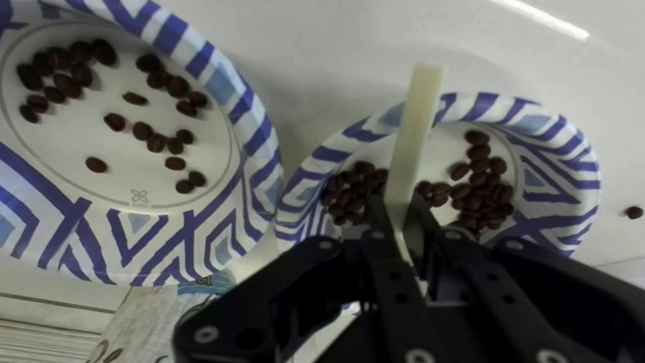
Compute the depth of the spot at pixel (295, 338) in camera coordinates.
approximately 10 cm
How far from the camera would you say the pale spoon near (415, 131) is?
approximately 14 cm
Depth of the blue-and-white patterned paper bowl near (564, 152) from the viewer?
approximately 16 cm
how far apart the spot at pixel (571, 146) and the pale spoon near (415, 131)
approximately 7 cm
